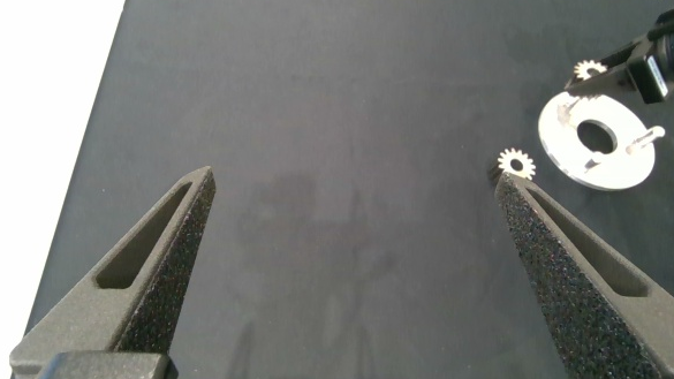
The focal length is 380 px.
Query: Depth to the disc, please. Measure in centimeters. Number only. Don't guess: give absent if it isn't shown.
Result: 46.1
Query: Find out if the spot at (287,83) is farther than 100 cm from the camera
Answer yes or no.
Result: No.
Query: Can you measure the spot at (456,190) to the spot at (175,66), in centimeters? Number only.
Result: 36.6
